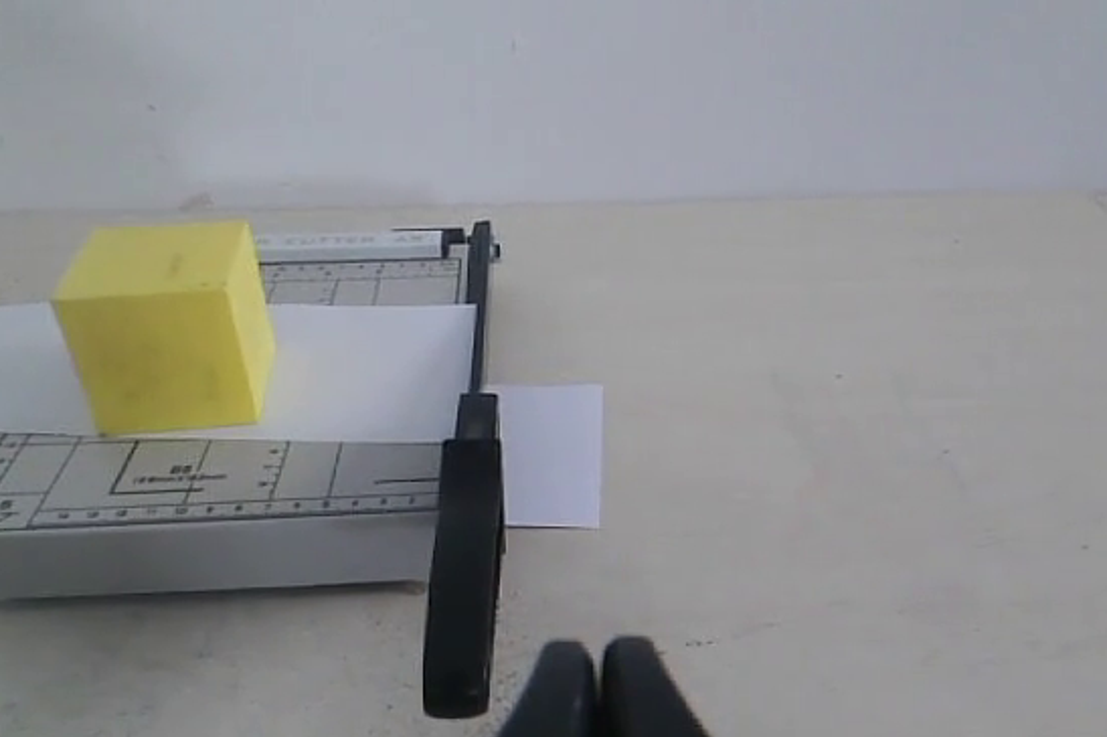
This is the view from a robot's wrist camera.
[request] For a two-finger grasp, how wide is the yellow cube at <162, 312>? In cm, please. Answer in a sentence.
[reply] The yellow cube at <162, 312> is approximately 7.5 centimetres in width.
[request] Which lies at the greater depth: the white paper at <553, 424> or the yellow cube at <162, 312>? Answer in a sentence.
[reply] Depth comparison of the white paper at <553, 424> and the yellow cube at <162, 312>: the farther is the white paper.
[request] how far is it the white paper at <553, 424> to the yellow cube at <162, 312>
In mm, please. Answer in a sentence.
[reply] From the white paper at <553, 424> to the yellow cube at <162, 312> it is 172 millimetres.
